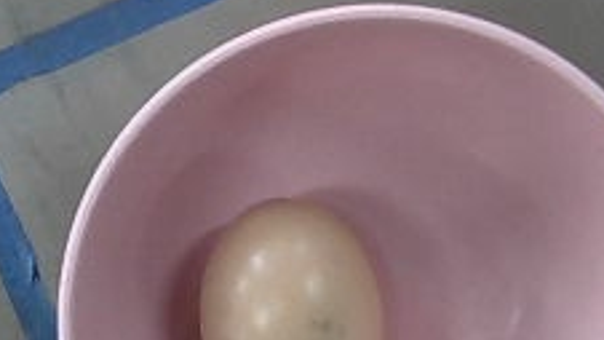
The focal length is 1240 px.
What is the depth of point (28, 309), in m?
0.324
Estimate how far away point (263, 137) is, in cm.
29.8
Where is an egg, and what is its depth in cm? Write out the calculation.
Location: (292, 309)
Opposite edges: (201, 323), (383, 323)
Size in the image = 383 - 201 = 182 px
Physical size ≈ 4.2 cm
Distance = focal length · physical size / size in the image = 1240 · 4.2 / 182 = 28.6 cm
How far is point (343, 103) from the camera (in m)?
0.290
